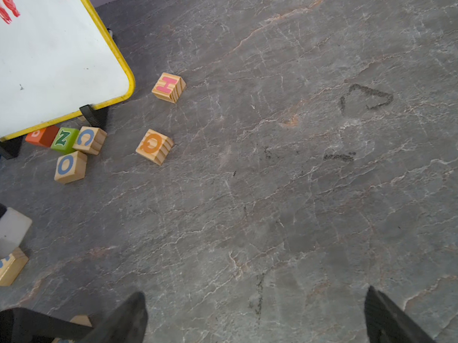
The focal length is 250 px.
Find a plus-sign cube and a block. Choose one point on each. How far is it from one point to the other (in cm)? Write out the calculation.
Plus-sign cube: pixel (168, 88), depth: about 31.0 cm
Block: pixel (156, 144), depth: about 28.1 cm
Offset across the image: about 6.7 cm
Depth offset = 31.0 - 28.1 = 2.9 cm
Distance = sqrt(offset across the image^2 + depth offset^2) = sqrt(6.7^2 + 2.9^2) = 7.3 cm
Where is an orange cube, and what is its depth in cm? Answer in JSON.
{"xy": [41, 137], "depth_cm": 33.6}
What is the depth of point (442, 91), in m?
0.235
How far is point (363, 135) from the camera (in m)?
0.239
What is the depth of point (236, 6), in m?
0.357
